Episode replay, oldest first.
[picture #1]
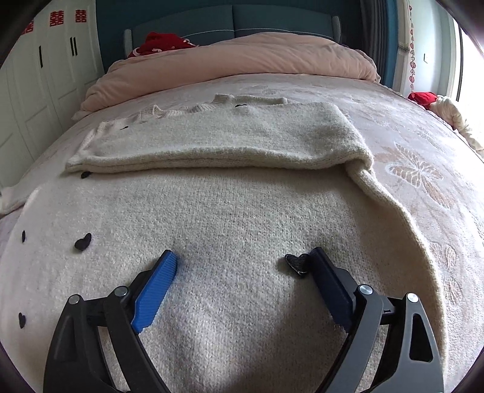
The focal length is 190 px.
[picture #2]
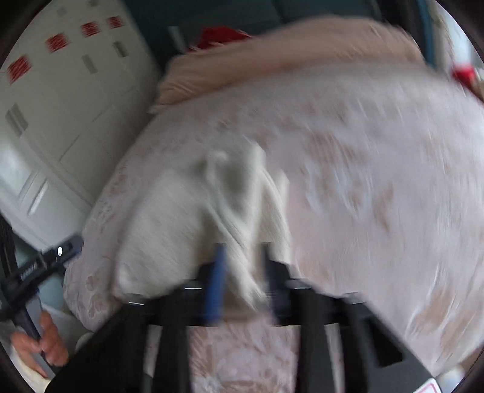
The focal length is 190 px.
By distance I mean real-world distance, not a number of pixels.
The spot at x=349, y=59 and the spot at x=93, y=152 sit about 170.3 centimetres from each other.
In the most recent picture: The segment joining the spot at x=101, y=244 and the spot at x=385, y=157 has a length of 62.4 centimetres.
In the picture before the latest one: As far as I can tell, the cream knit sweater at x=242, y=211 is 12.1 centimetres from the camera.
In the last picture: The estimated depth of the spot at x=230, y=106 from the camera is 56.7 centimetres.
